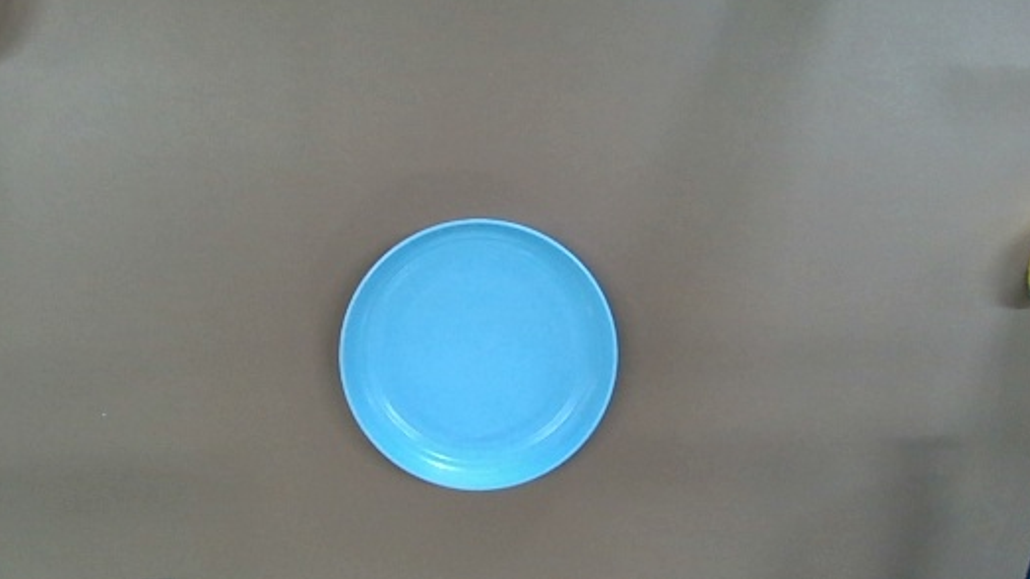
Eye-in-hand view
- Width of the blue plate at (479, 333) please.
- 0.197 m.
